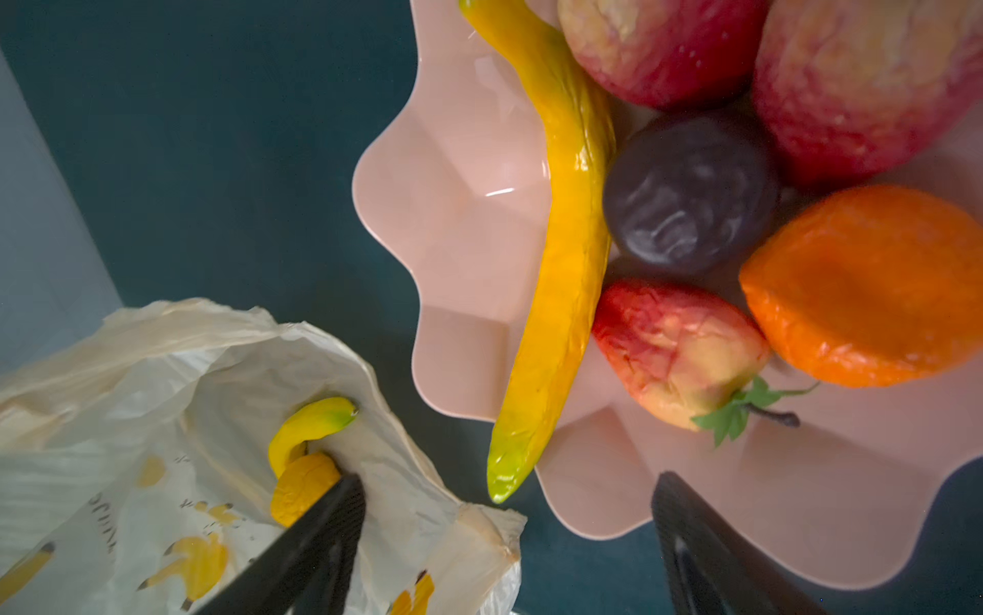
Q1. Ignoring left-right and up-down, how far ahead of the fingers along the gripper's axis is the long yellow banana located at (568, 99) (inches)? Spell it out.
A1. three inches

Q2. Ignoring left-right and up-down, how far ahead of the fingers along the gripper's axis is the pink dish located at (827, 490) (inches)? Spell it out.
A2. one inch

Q3. Ignoring left-right and up-down, how far ahead of the fingers along the gripper's axis is the yellow lemon-like fruit located at (312, 475) (inches)? Spell it out.
A3. six inches

Q4. left shift needed to align gripper with the pink dish?
A4. no

Q5. How far do you have to raise or lower the gripper, in its own frame, to point straight at the long yellow banana located at (568, 99) (inches)? Spell it out.
A5. up by four inches

